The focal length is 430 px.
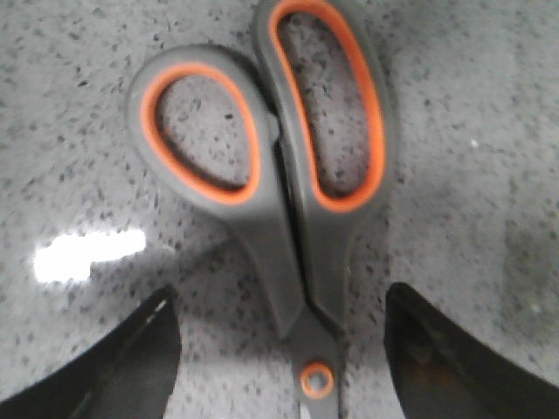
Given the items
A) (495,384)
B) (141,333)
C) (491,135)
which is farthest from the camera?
(491,135)

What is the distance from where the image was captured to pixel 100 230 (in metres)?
0.137

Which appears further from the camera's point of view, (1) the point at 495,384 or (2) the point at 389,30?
(2) the point at 389,30

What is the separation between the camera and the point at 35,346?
13.8 centimetres

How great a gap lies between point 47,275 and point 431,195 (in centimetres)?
12.9

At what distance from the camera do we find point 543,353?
0.522 feet

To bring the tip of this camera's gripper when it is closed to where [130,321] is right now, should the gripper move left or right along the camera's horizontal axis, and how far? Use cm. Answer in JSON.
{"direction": "left", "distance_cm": 3.5}

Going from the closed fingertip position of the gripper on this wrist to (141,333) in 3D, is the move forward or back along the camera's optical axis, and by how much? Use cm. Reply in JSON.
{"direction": "back", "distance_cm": 2.6}

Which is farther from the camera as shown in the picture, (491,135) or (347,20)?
(491,135)

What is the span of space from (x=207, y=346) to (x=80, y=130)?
0.081m

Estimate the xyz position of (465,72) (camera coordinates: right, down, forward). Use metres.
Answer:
(0.062, -0.043, 0.146)

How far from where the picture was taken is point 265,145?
0.424 ft

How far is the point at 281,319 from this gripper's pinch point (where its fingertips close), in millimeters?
23

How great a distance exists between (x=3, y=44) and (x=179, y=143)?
0.059 metres

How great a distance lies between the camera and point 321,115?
0.139 m

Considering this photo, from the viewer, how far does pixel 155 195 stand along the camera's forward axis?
0.138 metres

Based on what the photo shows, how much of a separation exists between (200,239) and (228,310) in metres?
0.026

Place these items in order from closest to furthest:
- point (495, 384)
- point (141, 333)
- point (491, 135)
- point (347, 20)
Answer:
point (495, 384), point (141, 333), point (347, 20), point (491, 135)

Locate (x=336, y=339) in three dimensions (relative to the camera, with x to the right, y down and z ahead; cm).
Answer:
(1.8, 4.5, 14.0)

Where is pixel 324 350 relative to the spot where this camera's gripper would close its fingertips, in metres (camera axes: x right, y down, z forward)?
(0.013, 0.017, 0.023)

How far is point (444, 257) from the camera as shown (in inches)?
5.95

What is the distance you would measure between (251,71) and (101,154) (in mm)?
53

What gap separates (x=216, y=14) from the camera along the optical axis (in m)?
0.134

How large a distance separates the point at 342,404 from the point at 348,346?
0.021m

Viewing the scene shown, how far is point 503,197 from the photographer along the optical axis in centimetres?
15.2

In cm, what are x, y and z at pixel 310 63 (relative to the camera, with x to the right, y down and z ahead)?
(0.9, -4.4, 13.7)

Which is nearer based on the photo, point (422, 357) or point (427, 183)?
point (422, 357)
